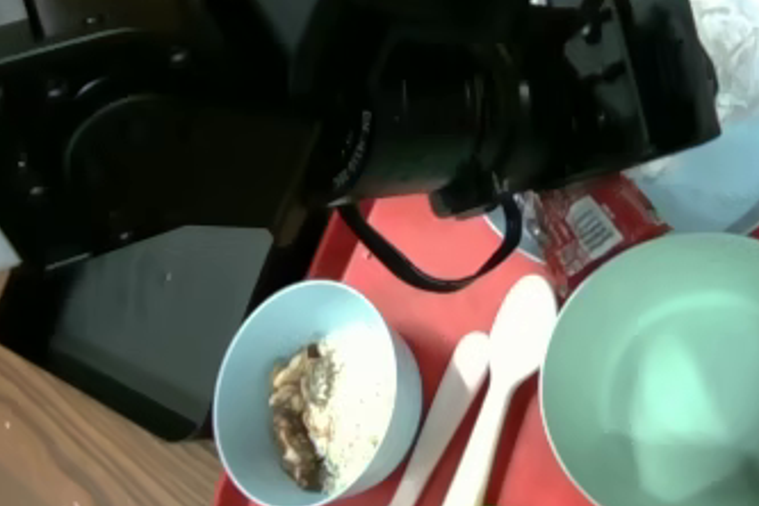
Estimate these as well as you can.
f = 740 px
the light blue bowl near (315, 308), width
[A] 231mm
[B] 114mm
B
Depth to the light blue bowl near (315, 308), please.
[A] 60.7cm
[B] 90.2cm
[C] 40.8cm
C
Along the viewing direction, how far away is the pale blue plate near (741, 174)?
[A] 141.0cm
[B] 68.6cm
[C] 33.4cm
C
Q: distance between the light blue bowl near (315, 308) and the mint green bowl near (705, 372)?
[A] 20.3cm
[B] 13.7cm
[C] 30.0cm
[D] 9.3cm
A
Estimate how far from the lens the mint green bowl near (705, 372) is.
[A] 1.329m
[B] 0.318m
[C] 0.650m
B
